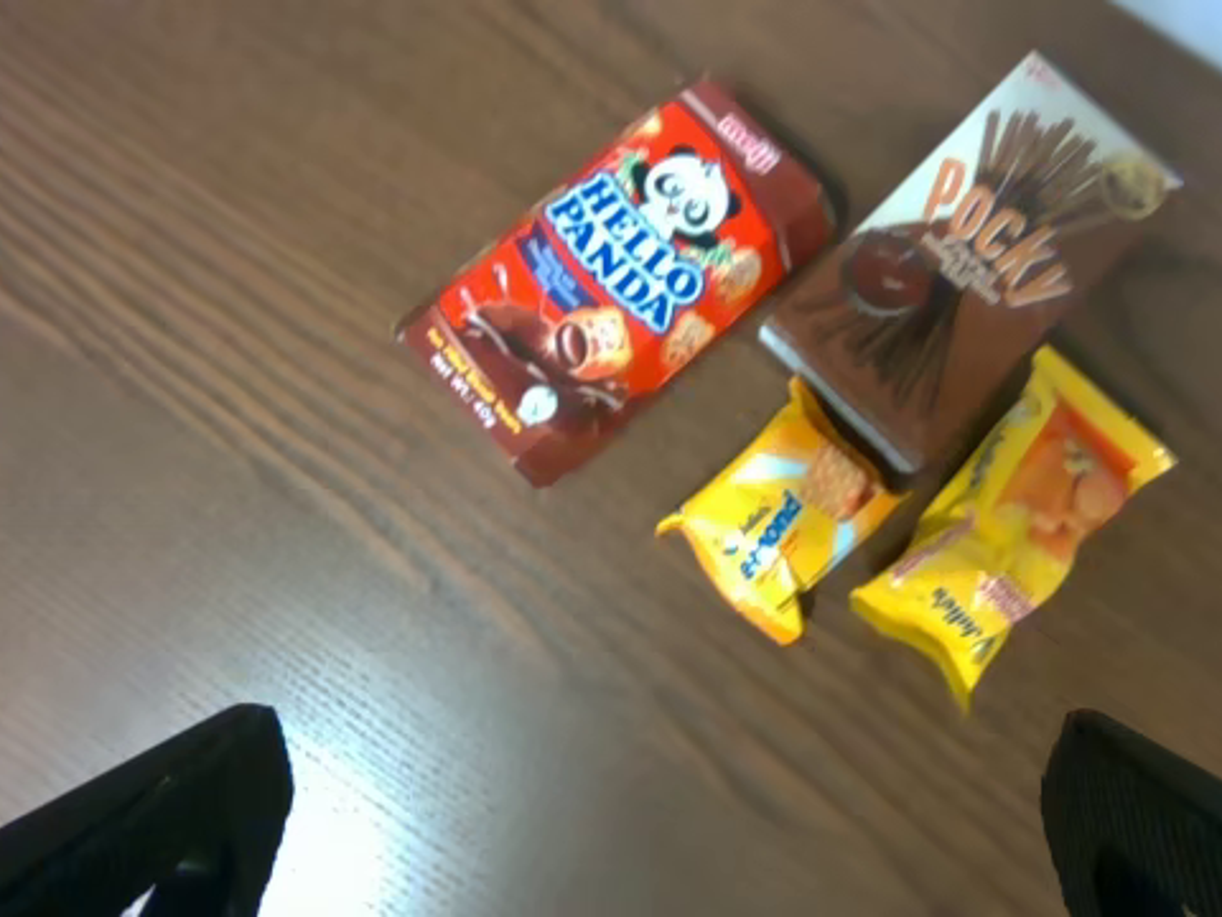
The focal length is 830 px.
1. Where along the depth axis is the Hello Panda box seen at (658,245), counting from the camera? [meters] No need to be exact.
0.28
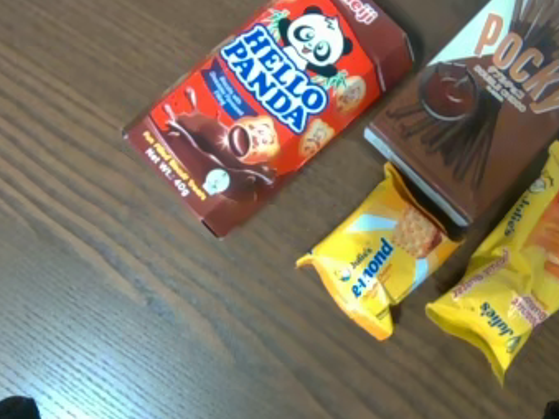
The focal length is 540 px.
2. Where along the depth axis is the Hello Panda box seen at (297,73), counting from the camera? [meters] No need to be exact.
0.27
